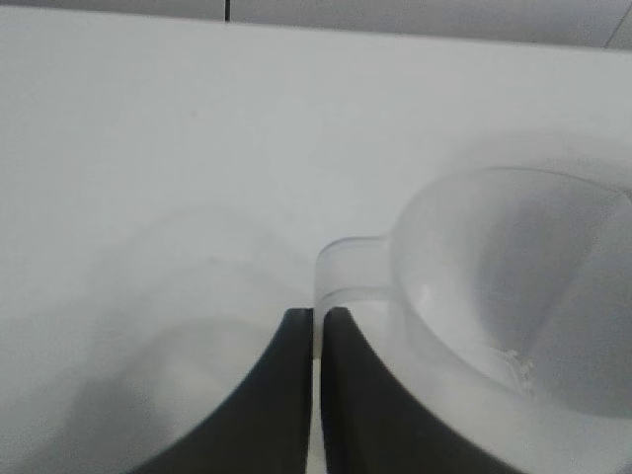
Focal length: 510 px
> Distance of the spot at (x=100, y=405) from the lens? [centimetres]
19.5 cm
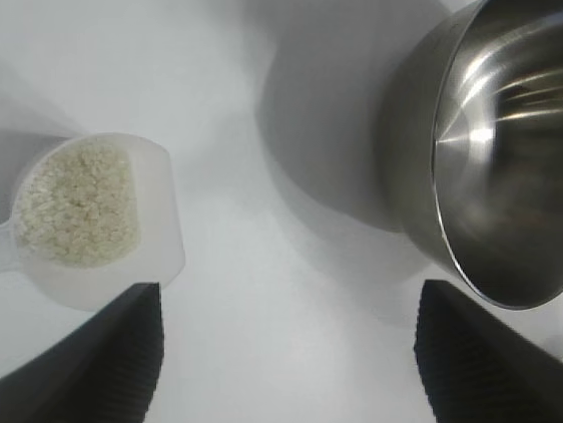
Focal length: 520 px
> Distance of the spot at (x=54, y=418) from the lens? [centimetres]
7.2 cm
